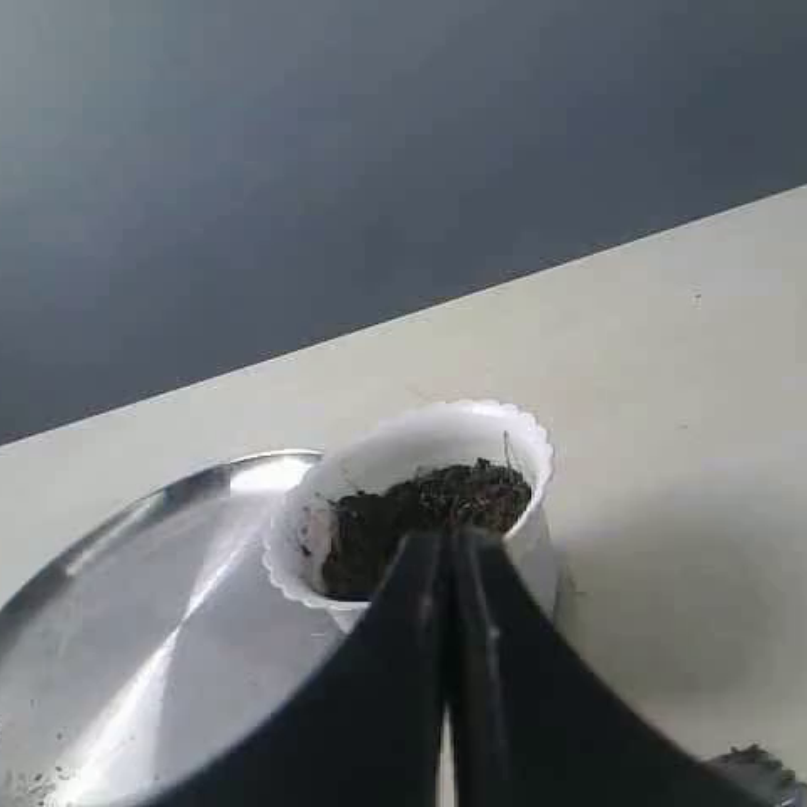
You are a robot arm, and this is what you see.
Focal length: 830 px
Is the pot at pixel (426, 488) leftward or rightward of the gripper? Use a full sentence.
For alignment with the pot at pixel (426, 488), the direction of travel is left.

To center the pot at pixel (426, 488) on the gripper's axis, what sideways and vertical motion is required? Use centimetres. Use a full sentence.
The in-plane displacement from the gripper axis to the pot at pixel (426, 488) amounts to 1 centimetre to the left and 11 centimetres down.

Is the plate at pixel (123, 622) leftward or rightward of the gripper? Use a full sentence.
For alignment with the plate at pixel (123, 622), the direction of travel is left.

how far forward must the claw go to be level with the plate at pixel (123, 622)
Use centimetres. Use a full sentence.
Along the gripper's pointing direction, the plate at pixel (123, 622) lies ahead of the fingertips by 30 centimetres.

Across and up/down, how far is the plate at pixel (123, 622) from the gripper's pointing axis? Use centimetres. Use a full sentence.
To center the plate at pixel (123, 622) on the tool axis, the gripper moves 19 centimetres to the left and 23 centimetres down.

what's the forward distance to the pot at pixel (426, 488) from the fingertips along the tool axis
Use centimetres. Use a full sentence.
The forward offset of the pot at pixel (426, 488) from the gripper's fingertips along the tool axis is 24 centimetres.

